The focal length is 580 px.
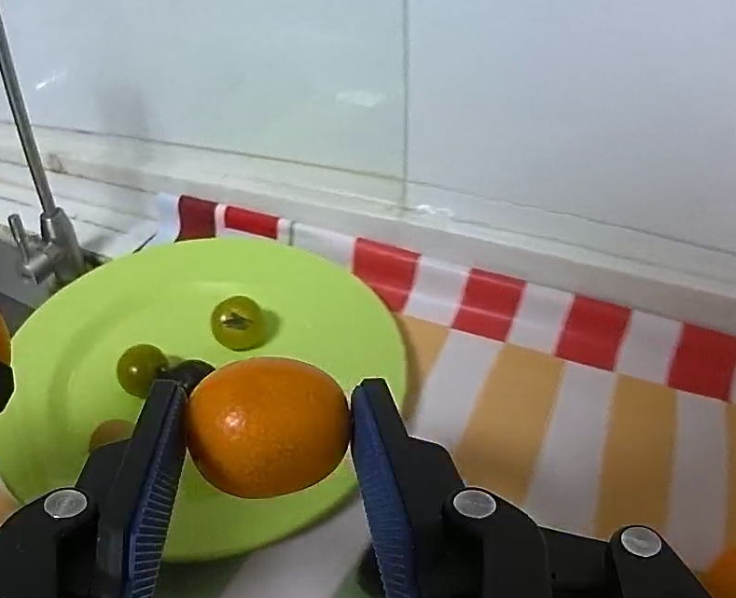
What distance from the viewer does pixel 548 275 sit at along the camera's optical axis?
327mm

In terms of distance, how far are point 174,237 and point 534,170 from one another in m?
0.255

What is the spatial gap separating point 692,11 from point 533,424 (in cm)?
21.8

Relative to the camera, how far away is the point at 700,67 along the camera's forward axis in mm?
237

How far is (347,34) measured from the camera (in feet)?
0.973

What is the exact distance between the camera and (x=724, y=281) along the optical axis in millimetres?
294

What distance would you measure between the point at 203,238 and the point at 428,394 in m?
0.201

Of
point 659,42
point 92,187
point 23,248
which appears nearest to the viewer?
point 659,42

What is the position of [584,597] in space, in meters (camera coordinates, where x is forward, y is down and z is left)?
(0.072, 0.044, -0.033)

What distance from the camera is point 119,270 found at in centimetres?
34.1

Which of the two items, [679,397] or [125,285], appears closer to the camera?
[679,397]

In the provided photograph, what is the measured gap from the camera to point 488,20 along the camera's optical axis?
0.265m

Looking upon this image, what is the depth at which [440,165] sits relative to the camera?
0.329 metres

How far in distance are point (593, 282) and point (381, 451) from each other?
25.6 centimetres

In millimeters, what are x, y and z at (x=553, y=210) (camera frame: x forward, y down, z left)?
(320, -49, -109)

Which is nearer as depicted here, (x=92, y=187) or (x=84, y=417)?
(x=84, y=417)

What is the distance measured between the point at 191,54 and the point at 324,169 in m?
0.117

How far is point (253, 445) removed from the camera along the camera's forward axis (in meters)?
0.109

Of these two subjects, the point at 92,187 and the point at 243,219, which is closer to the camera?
the point at 243,219

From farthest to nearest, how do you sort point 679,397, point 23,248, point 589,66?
point 23,248, point 679,397, point 589,66

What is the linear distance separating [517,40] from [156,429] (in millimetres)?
257

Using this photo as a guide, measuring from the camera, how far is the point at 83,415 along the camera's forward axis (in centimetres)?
26.9

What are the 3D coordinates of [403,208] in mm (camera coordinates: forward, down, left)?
(353, -55, -22)
